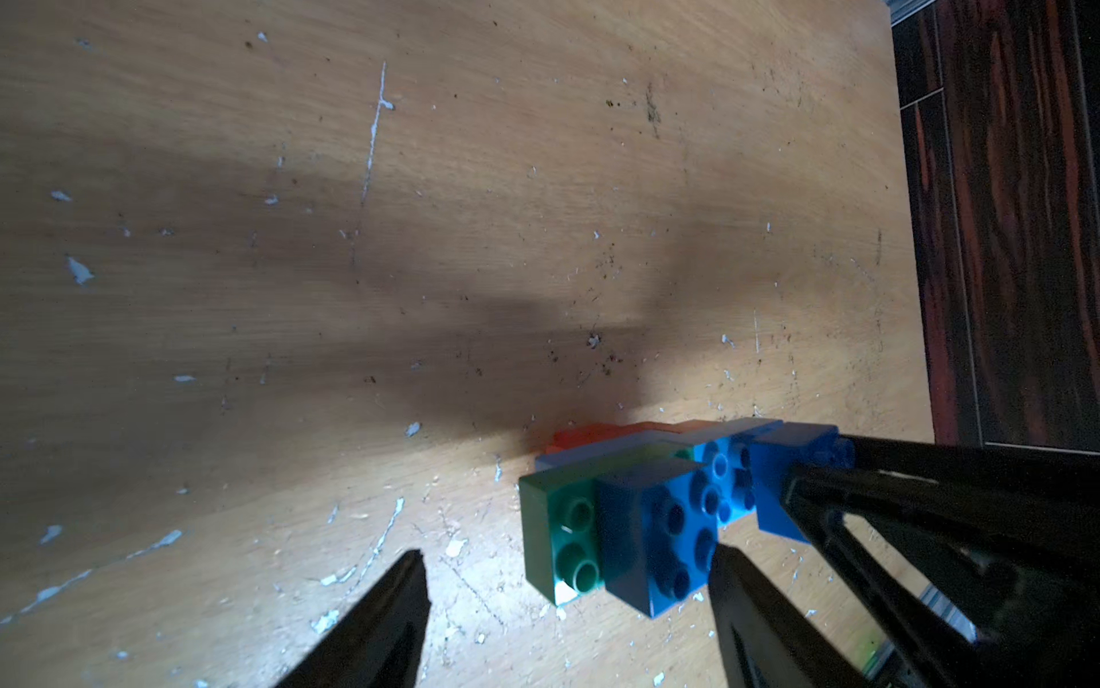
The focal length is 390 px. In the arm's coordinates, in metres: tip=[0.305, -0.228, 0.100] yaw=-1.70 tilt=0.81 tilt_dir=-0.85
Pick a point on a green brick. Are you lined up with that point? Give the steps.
Green brick: pixel (562, 536)
Spot straight below the gripper: (544, 555)
Gap right in the picture: about 0.004 m
Gap up in the picture: about 0.005 m
Picture right, in the arm's axes = (cos(yaw), sin(yaw)) = (cos(-1.70), sin(-1.70)) = (-0.129, -0.992)
Picture up, in the arm's axes = (-sin(yaw), cos(yaw)) = (0.992, -0.129)
Move = gap right * picture right + gap up * picture up = 0.004 * (-0.129, -0.992) + 0.005 * (0.992, -0.129) = (0.004, -0.005) m
New position = tip + move = (0.305, -0.228) + (0.004, -0.005) = (0.309, -0.233) m
Distance to move = sqrt(0.004^2 + (-0.005)^2) = 0.006 m
Lined up (within 0.02 m)? 0.006 < 0.02, so yes
